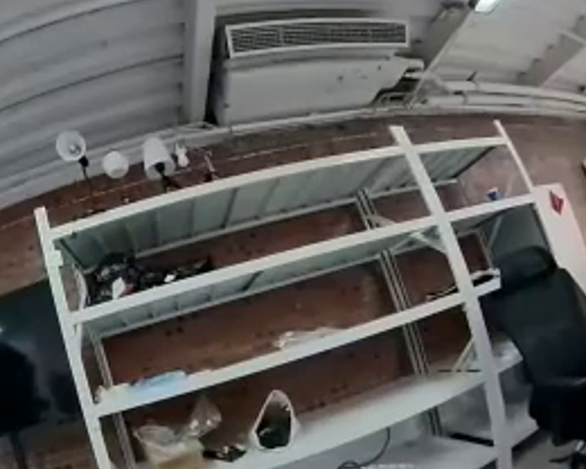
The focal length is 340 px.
Figure out whether the surface at (199, 404) or the surface at (176, 411) is nearer the camera.
surface at (199, 404)
Figure out whether the surface at (190, 339) or the surface at (307, 305) is nearer the camera.
surface at (190, 339)
Figure out whether the surface at (357, 253) or the surface at (104, 337) is nearer the camera.
surface at (104, 337)
How much is the distance from the surface at (43, 273) to the surface at (176, 411)? In m, please. A rough figure will do.
1.2
